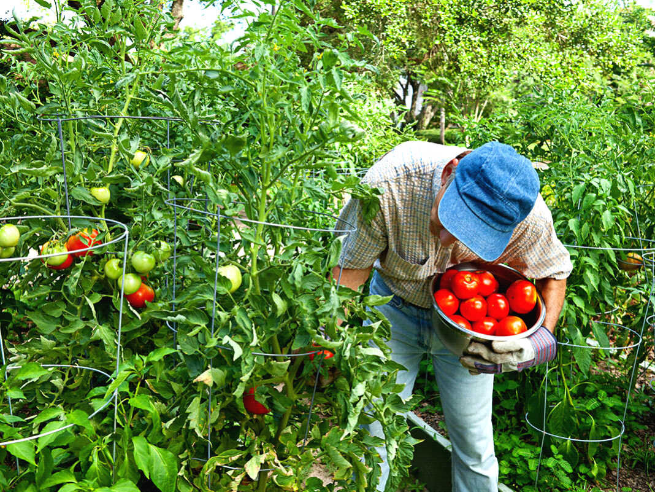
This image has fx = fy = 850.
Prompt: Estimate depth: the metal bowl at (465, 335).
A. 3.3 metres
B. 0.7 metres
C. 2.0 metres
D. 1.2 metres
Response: C

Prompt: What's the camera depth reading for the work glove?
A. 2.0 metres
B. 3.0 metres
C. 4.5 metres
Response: A

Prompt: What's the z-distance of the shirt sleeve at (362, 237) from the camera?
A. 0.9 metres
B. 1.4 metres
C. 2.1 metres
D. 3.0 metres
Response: C

